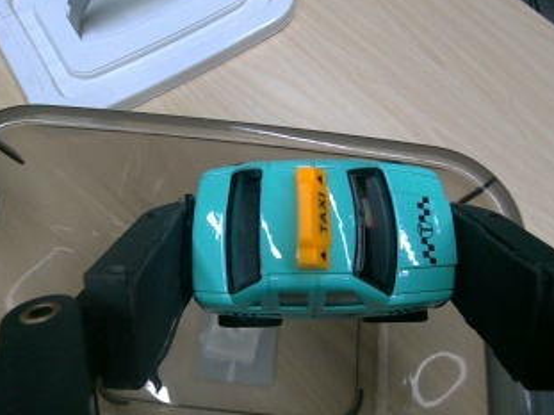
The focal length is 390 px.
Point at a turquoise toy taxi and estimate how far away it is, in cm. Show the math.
Pixel: (321, 235)
Endpoints: (193, 243), (455, 243)
Size in the image = 455 - 193 = 262 px
Physical size ≈ 5.8 cm
Distance = focal length * physical size / size in the image = 390 * 5.8 / 262 = 8.6 cm
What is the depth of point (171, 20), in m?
0.331
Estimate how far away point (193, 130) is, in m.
0.160
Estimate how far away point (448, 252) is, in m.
0.085
